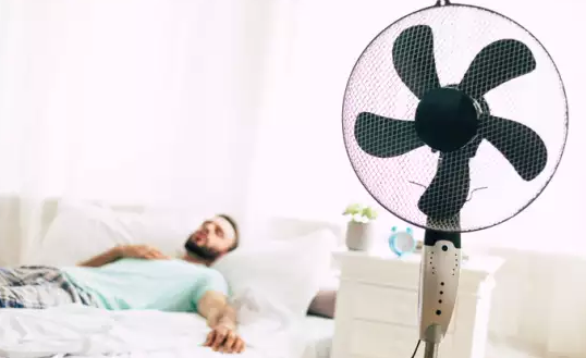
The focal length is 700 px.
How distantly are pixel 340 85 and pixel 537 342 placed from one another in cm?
125

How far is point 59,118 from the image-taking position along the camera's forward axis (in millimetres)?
3191

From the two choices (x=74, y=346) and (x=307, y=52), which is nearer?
(x=74, y=346)

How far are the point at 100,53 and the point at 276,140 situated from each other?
930 millimetres

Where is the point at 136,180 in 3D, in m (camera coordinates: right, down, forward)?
(-0.69, 0.00, 3.12)

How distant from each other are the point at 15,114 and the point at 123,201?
2.08 feet

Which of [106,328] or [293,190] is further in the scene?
[293,190]

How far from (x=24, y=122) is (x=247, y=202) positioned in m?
1.11

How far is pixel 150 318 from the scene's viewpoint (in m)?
2.06

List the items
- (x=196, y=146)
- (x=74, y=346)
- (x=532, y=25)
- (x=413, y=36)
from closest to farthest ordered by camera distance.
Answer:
1. (x=413, y=36)
2. (x=74, y=346)
3. (x=532, y=25)
4. (x=196, y=146)

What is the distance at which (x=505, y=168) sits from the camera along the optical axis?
1.29 m

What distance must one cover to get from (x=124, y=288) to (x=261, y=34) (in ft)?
4.01

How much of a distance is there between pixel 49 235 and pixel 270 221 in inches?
34.2

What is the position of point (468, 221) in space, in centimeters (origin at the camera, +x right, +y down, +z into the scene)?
(33, 8, 130)

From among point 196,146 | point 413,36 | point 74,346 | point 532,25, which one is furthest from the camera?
point 196,146

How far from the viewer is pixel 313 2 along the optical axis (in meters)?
2.88

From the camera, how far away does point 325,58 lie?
2.86 m

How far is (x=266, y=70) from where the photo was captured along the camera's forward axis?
2927 millimetres

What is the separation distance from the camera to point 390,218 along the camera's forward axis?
108 inches

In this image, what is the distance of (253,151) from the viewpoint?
2.93m

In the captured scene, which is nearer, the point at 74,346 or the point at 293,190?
the point at 74,346

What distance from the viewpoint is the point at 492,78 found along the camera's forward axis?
1.26 metres

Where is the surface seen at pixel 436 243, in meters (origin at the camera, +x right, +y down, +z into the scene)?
(0.26, 0.12, 1.28)
